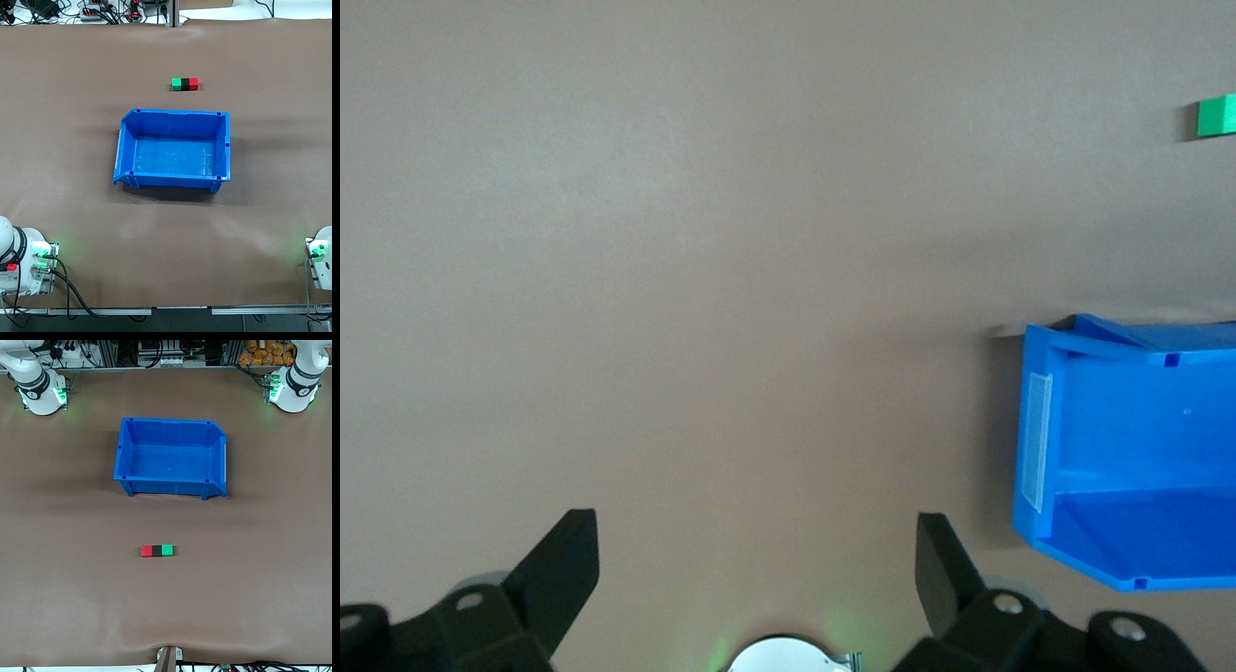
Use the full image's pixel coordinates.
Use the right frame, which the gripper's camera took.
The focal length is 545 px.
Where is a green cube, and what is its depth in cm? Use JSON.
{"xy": [1215, 116], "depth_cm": 53.2}
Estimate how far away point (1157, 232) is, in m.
0.574
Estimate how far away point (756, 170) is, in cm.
56.3
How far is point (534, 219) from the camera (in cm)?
57.7
